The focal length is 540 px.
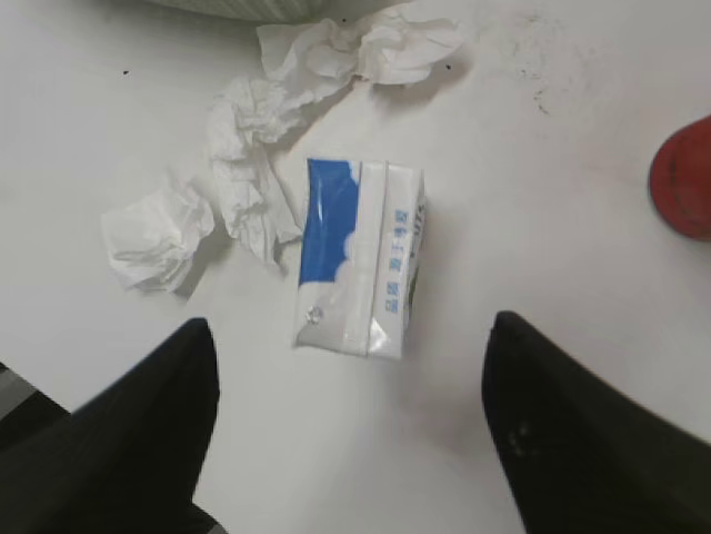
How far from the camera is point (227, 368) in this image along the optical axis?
0.944 feet

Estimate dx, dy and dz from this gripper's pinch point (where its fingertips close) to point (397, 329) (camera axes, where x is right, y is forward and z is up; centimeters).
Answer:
(1.4, 5.1, -0.1)

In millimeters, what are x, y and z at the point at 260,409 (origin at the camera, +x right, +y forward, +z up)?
(-51, 285, -85)

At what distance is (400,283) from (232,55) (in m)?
0.179

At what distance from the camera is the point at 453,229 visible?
27.3 centimetres

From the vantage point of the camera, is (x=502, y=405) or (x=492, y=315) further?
(x=492, y=315)

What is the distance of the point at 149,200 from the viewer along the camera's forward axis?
0.279 m

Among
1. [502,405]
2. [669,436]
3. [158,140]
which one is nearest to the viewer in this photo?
[669,436]

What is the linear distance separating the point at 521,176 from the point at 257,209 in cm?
13.1

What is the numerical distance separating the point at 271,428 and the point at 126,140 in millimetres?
172

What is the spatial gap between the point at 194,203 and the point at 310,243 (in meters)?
0.114

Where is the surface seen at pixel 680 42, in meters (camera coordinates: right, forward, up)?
(0.153, 0.260, 0.097)

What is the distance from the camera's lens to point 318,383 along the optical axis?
11.08 inches

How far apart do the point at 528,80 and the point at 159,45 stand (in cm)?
19.2

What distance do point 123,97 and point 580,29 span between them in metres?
0.237

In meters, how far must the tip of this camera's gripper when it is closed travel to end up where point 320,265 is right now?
0.057

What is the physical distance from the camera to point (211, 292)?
289 mm

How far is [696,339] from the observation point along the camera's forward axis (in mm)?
260

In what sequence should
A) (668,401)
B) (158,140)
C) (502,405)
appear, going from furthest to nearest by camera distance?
1. (158,140)
2. (668,401)
3. (502,405)

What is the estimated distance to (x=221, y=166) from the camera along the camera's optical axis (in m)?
0.260

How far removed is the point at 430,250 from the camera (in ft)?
0.899

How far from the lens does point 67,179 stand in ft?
0.984

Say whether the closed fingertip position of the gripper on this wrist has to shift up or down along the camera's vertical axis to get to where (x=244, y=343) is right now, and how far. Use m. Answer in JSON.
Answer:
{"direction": "down", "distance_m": 0.025}

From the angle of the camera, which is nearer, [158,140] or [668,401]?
[668,401]

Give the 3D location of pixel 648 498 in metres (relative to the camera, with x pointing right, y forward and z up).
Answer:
(0.032, 0.060, -0.028)

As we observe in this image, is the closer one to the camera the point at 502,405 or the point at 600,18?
the point at 502,405

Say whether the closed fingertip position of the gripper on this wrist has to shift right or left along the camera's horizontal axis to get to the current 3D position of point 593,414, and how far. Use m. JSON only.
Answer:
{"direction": "right", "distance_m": 0.036}
